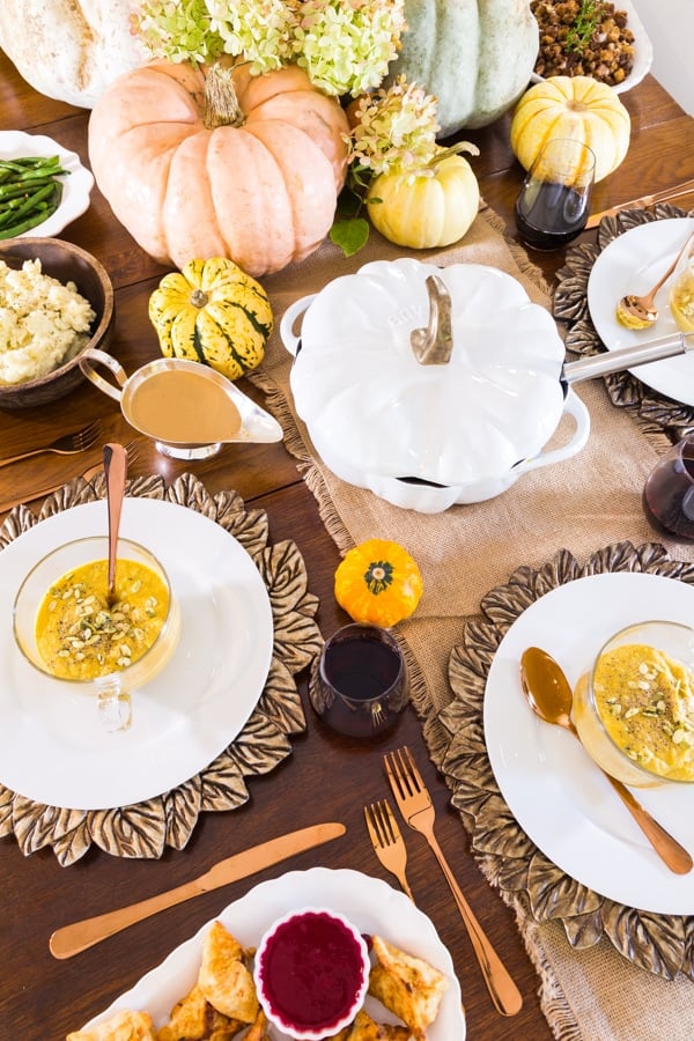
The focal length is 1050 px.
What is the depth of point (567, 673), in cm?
73.4
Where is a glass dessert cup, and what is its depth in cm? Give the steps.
Location: (119, 677)
Edges: (54, 549), (128, 725)
Apparent size = sqrt((128 - 54)**2 + (725 - 549)**2) = 191 px
True size ~ 12.6 cm
Distance = focal length * true size / apparent size = 1050 * 12.6 / 191 = 69.3 cm
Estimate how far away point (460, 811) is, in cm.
70.8
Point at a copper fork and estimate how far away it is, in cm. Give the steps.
Location: (423, 824)
Edges: (393, 752), (514, 1013)
Apparent size = sqrt((514 - 393)**2 + (1013 - 752)**2) = 288 px
True size ~ 19.4 cm
Distance = focal length * true size / apparent size = 1050 * 19.4 / 288 = 70.7 cm
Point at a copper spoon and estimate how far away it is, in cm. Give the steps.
Location: (113, 504)
Edges: (110, 606), (116, 444)
Apparent size = sqrt((116 - 110)**2 + (606 - 444)**2) = 162 px
True size ~ 11.3 cm
Distance = focal length * true size / apparent size = 1050 * 11.3 / 162 = 73.2 cm
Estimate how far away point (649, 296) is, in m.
0.903
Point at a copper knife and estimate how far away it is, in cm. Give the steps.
Location: (187, 890)
Edges: (51, 950), (342, 825)
Apparent size = sqrt((342 - 51)**2 + (950 - 825)**2) = 317 px
True size ~ 20.5 cm
Distance = focal length * true size / apparent size = 1050 * 20.5 / 317 = 67.9 cm
